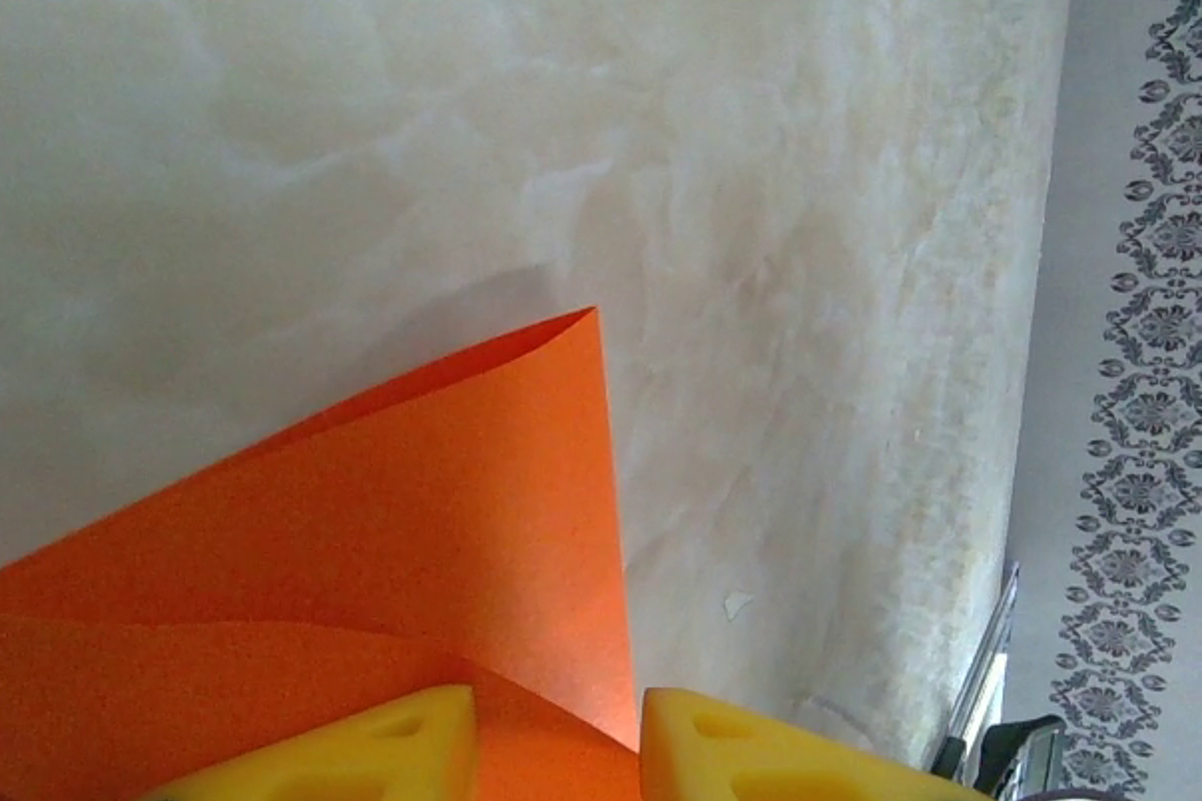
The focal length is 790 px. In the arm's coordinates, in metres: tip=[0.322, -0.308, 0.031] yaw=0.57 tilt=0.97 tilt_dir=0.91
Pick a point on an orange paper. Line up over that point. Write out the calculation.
Orange paper: at (415, 540)
Where the gripper would land: (505, 704)
Error right in the image ≈ -0.011 m
Error up in the image ≈ 0.024 m
Image right, in the arm's axes = (cos(yaw), sin(yaw)) = (cos(0.57), sin(0.57)) = (0.842, 0.540)
Image up, in the arm's axes = (-sin(yaw), cos(yaw)) = (-0.540, 0.842)
Move = error right × image right + error up × image up = -0.011 × (0.842, 0.540) + 0.024 × (-0.540, 0.842) = (-0.022, 0.014) m
Goal = tip + move = (0.322, -0.308) + (-0.022, 0.014) = (0.300, -0.294) m
Length of the move = √((-0.022)² + 0.014²) = 0.026 m
Lined up before the move (within 0.02 m)? 0.026 ≥ 0.02, so no
